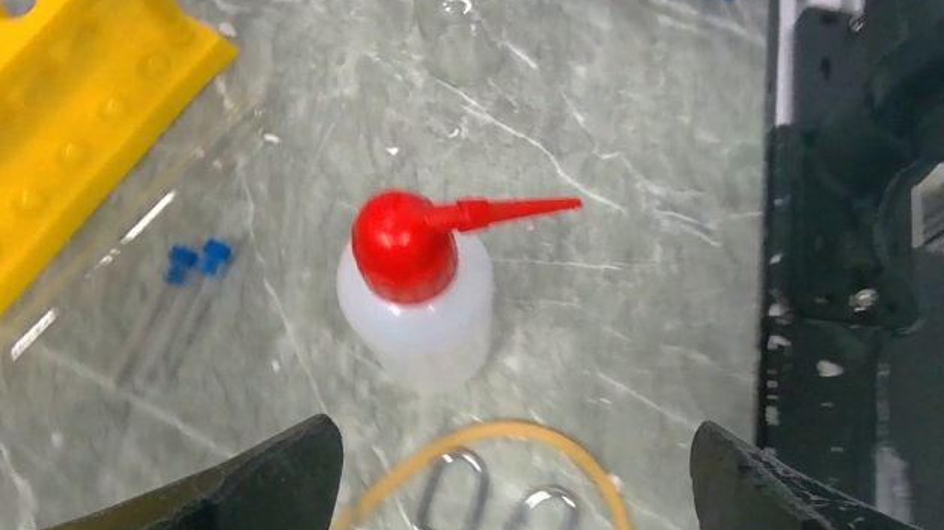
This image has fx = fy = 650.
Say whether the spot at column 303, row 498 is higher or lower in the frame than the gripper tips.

In the frame, the spot at column 303, row 498 appears lower than the gripper tips.

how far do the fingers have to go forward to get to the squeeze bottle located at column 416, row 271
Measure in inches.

2.7 in from the fingertips.

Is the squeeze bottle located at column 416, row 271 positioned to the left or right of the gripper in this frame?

Left for the squeeze bottle located at column 416, row 271.

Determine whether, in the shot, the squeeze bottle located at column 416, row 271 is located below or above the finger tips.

The squeeze bottle located at column 416, row 271 appears above the finger tips in the shot.

